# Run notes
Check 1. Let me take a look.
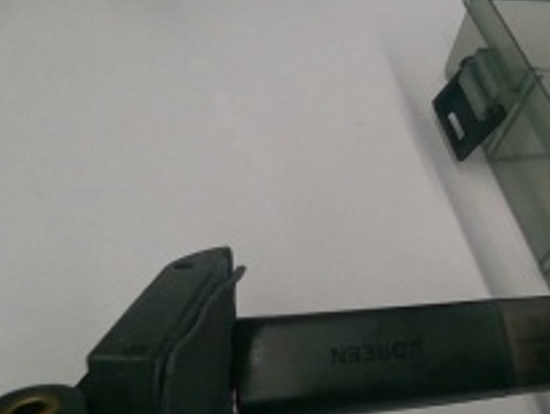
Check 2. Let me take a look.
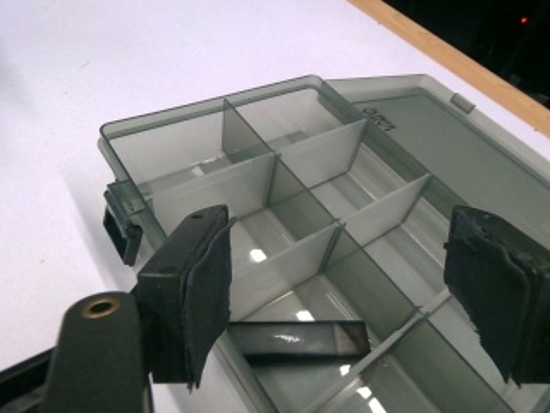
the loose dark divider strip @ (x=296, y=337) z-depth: 15.7 centimetres.
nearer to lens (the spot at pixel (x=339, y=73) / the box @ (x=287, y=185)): The box @ (x=287, y=185).
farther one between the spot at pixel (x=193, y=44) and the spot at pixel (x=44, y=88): The spot at pixel (x=193, y=44).
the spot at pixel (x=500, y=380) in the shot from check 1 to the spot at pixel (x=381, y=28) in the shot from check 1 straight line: 19.7 centimetres.
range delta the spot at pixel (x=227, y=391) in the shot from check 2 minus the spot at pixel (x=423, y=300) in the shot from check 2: -3.5 centimetres.
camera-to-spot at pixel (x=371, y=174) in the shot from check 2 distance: 23.4 centimetres.
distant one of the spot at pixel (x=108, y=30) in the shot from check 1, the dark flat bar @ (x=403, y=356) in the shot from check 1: The spot at pixel (x=108, y=30) in the shot from check 1.
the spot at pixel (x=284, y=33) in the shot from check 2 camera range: 35.3 centimetres.
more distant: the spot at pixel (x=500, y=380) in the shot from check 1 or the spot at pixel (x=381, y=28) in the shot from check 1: The spot at pixel (x=381, y=28) in the shot from check 1.
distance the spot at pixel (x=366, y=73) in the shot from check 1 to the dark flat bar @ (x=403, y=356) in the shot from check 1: 16.6 centimetres.
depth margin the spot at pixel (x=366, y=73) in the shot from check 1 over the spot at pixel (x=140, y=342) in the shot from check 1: 16.3 centimetres.
